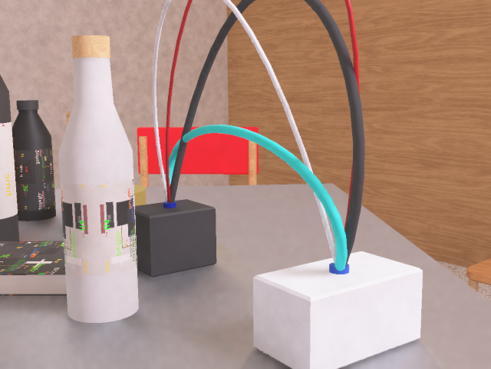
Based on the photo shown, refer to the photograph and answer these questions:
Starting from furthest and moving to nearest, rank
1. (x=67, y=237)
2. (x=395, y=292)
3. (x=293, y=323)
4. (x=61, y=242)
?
1. (x=61, y=242)
2. (x=67, y=237)
3. (x=395, y=292)
4. (x=293, y=323)

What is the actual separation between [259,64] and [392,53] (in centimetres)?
113.5

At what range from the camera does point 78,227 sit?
49.7cm

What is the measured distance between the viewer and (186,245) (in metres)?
0.64

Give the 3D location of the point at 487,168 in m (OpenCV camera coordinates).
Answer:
(1.255, -0.082, 3.212)

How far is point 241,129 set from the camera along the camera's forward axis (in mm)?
514

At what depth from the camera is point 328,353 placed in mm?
413

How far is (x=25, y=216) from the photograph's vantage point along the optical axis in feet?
2.92

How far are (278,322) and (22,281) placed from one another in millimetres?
274

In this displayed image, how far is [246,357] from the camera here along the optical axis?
0.44 m

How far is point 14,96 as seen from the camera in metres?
3.66

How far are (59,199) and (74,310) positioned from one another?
57.8 cm

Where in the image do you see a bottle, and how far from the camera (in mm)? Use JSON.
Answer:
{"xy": [33, 164], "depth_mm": 881}

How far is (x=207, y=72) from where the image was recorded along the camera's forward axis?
0.61 meters

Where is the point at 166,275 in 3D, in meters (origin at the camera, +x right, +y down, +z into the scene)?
(-0.081, 0.093, 0.633)

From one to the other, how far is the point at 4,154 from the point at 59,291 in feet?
0.72

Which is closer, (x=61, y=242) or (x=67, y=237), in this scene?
(x=67, y=237)

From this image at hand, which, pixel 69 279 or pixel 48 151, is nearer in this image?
pixel 69 279
